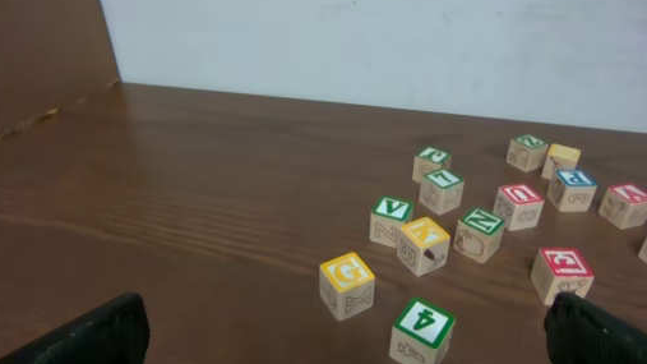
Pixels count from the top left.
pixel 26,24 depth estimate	22 in
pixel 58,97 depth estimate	24 in
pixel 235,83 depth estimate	26 in
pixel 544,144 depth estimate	18 in
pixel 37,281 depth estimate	13 in
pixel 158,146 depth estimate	20 in
